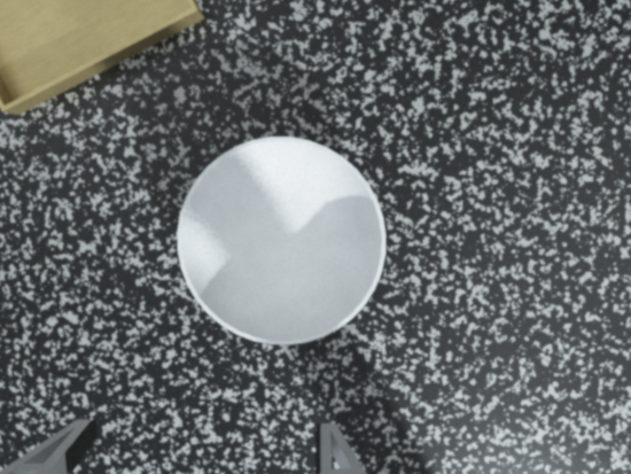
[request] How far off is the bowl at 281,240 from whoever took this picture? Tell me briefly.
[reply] From where the picture was taken, the bowl at 281,240 is about 45.9 cm away.
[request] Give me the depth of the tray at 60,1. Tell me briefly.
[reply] The distance between the lens and the tray at 60,1 is 44.7 cm.
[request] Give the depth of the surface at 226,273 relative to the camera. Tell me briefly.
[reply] From the lens, the surface at 226,273 is about 45.3 cm away.
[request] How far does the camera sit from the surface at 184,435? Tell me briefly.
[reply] The surface at 184,435 has a depth from the camera of 48.9 cm.
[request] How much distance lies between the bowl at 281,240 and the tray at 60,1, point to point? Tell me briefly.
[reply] The distance separating the bowl at 281,240 and the tray at 60,1 is roughly 28.4 cm.
